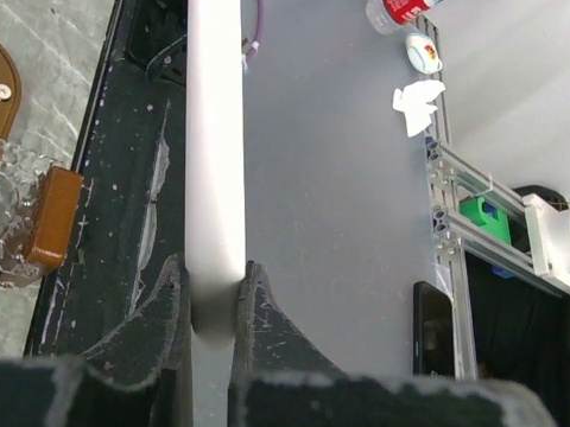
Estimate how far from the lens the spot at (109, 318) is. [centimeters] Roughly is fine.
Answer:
Approximately 39 cm
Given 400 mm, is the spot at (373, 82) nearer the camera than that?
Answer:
Nope
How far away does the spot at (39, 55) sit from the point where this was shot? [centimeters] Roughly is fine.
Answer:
Approximately 41 cm
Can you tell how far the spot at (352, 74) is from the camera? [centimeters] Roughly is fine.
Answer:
Approximately 73 cm
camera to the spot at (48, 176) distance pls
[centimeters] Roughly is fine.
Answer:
Approximately 29 cm
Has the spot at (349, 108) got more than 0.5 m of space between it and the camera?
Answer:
Yep
